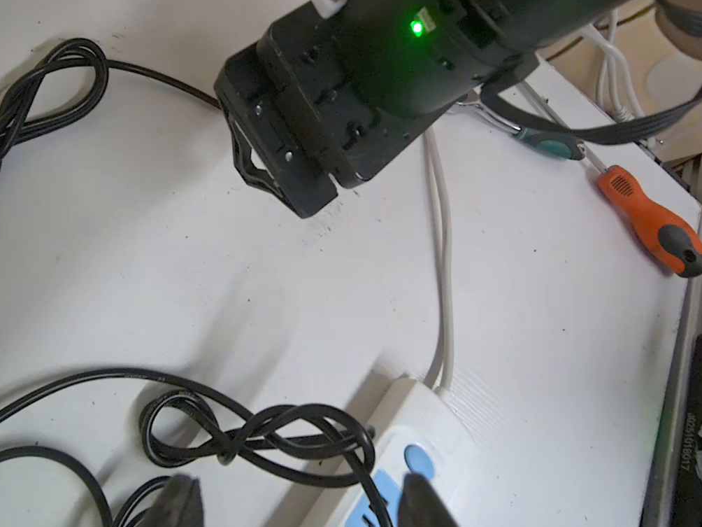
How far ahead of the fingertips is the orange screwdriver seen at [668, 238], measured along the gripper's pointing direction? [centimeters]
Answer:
Approx. 28.3 cm.
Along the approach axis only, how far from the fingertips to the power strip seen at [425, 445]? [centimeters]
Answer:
Approx. 11.7 cm.
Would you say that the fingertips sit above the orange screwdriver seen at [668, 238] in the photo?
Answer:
No.
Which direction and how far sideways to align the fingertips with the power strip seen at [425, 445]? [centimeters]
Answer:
Right 6.9 cm.
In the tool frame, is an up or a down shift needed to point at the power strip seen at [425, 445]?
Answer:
Down.
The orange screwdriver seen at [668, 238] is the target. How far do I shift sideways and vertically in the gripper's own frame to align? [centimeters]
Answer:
Right 30.7 cm, down 9.2 cm.
